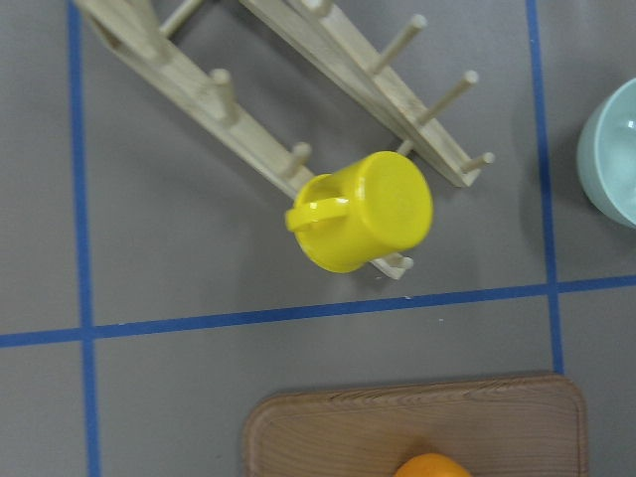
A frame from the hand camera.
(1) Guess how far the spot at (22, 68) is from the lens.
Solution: Roughly 37.0 cm
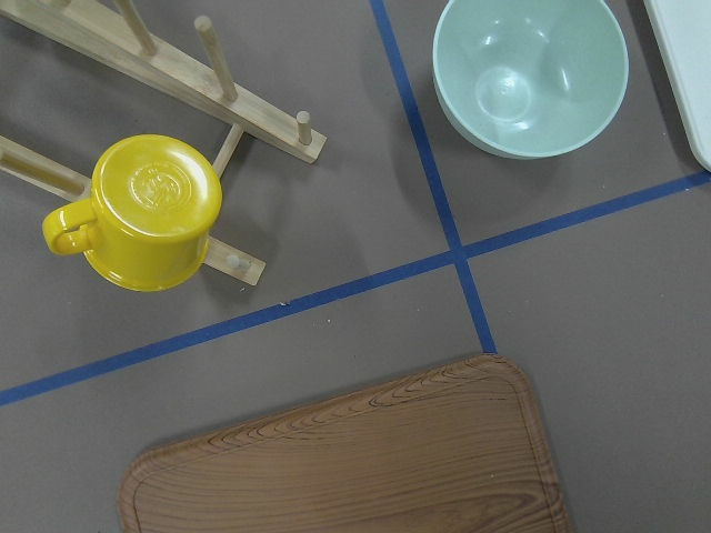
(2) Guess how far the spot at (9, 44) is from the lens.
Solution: Roughly 38.3 cm
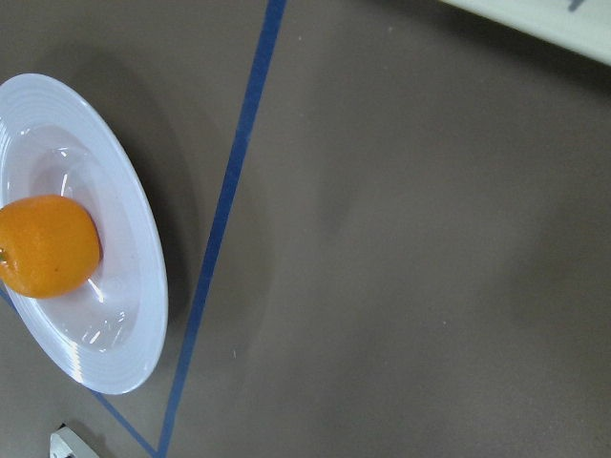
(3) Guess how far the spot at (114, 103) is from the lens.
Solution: Roughly 28.7 cm
